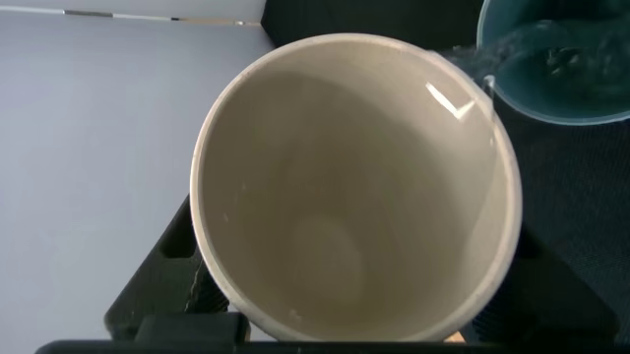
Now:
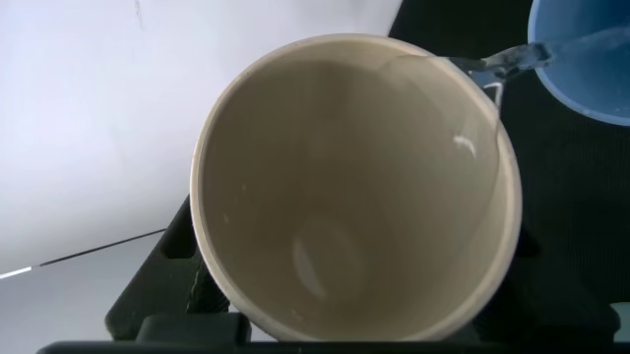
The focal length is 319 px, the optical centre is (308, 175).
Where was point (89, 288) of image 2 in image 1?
out of view
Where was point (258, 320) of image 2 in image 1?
on the gripper
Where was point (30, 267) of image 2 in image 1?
out of view
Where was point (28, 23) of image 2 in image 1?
out of view
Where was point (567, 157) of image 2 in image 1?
out of view
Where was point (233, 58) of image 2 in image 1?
out of view
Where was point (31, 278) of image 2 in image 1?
out of view
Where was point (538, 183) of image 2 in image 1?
out of view
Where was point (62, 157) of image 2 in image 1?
out of view
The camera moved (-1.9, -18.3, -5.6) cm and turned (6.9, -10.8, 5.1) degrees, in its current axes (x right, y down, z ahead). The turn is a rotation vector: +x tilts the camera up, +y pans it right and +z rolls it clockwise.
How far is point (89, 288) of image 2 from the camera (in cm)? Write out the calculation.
Same point in image 1: out of view, so can't triangulate
Depth by eye: about 42.3 cm
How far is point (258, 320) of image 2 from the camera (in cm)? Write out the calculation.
Same point in image 1: it moves with the camera, so can't triangulate
Depth by eye: about 6.2 cm
